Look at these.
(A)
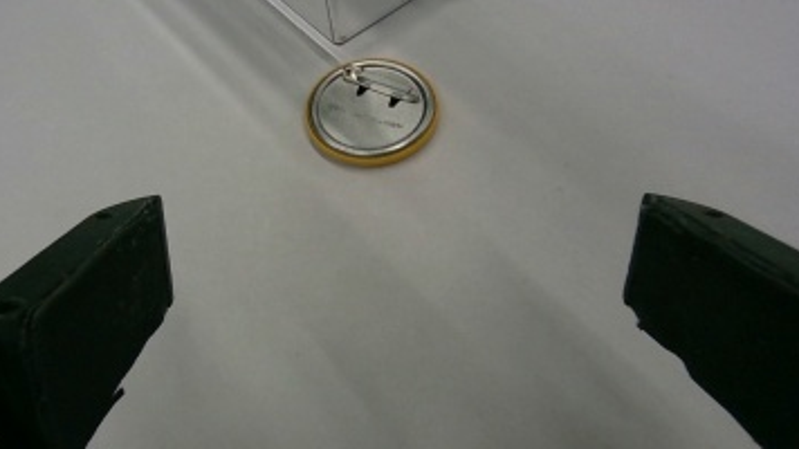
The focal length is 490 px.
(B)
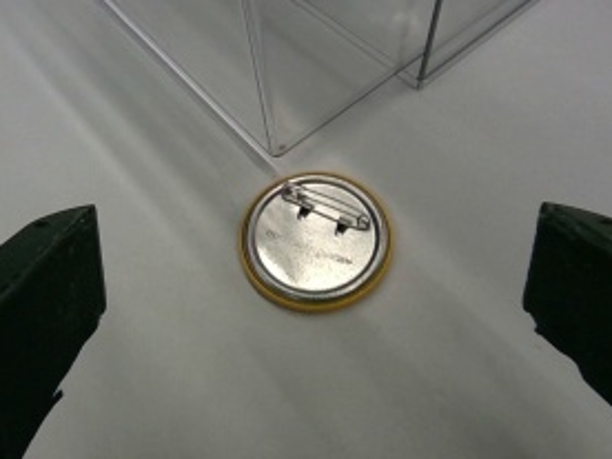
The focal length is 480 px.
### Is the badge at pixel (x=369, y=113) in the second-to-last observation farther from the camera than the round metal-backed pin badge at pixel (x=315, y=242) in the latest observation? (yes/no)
Yes.

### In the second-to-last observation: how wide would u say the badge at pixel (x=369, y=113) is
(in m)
0.043m.

